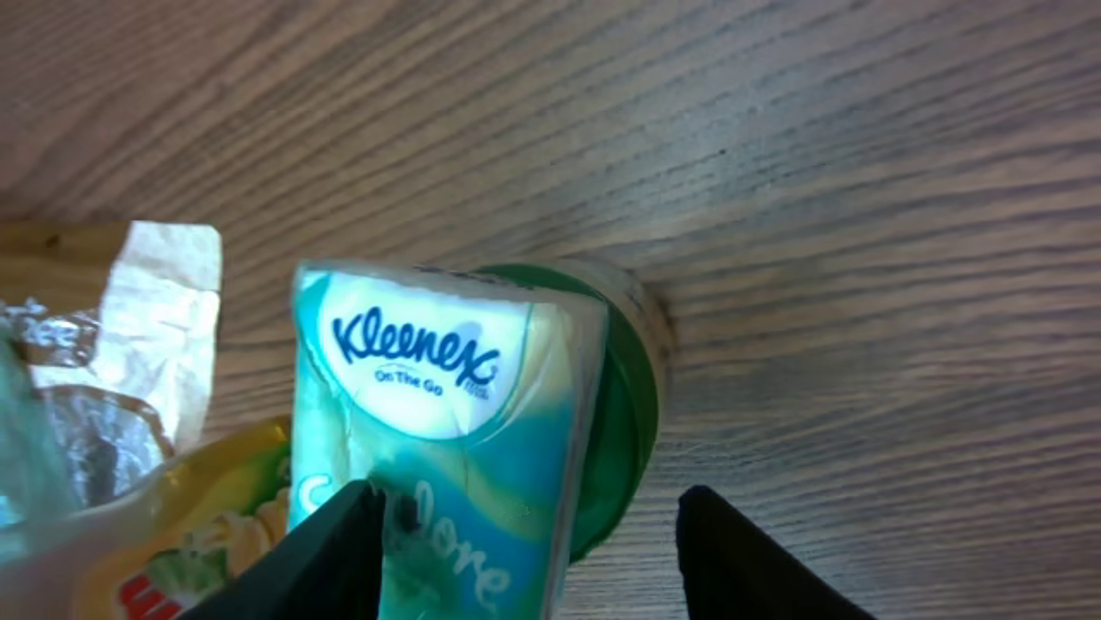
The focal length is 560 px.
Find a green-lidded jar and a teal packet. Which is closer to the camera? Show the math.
Green-lidded jar: at (613, 424), depth ≈ 10.8 cm
Teal packet: at (453, 359), depth ≈ 8.6 cm
Depths: 8.6 < 10.8
Answer: teal packet
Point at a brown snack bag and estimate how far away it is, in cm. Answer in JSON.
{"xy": [109, 285], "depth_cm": 23.1}
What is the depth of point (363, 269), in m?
0.096
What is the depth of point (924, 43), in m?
0.156
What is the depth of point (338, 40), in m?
0.209
